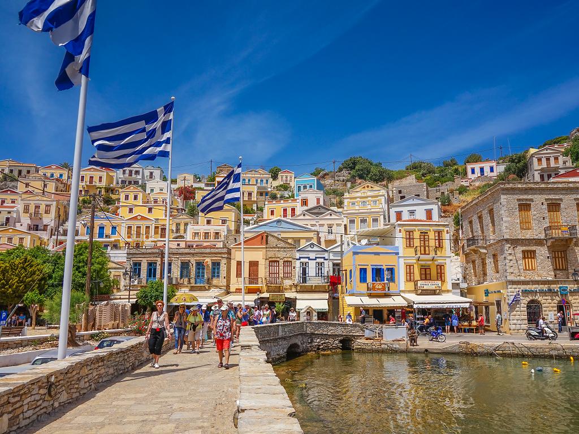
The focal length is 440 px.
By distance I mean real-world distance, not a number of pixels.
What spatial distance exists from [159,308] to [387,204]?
61.5 meters

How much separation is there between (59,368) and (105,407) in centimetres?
116

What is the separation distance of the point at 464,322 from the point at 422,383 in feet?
60.4

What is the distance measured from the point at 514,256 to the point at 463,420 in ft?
73.8

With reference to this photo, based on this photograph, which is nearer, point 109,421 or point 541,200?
point 109,421

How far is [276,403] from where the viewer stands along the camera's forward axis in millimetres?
5684

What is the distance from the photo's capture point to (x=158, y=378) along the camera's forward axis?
11695 mm

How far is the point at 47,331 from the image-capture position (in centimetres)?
3183

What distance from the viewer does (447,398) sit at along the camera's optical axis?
18438mm

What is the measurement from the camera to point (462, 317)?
129 feet

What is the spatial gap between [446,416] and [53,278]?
124ft

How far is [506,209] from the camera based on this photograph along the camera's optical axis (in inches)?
1389

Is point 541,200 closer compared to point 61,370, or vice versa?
point 61,370

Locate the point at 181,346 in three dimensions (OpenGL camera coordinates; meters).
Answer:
(-4.32, -5.16, -17.66)

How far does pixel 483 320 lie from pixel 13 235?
67995 mm

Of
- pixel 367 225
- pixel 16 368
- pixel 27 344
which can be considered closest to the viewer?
pixel 16 368

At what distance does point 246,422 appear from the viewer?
4.73 m

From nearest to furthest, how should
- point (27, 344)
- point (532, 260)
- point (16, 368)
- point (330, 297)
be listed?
point (16, 368)
point (27, 344)
point (532, 260)
point (330, 297)

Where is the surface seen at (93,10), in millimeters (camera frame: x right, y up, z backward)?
(-4785, 5033, -10773)

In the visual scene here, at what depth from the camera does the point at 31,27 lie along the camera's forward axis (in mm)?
9641

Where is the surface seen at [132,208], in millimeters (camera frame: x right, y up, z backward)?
(-28302, 1575, -79500)

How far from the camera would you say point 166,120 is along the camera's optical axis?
1839 centimetres

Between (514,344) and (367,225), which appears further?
(367,225)
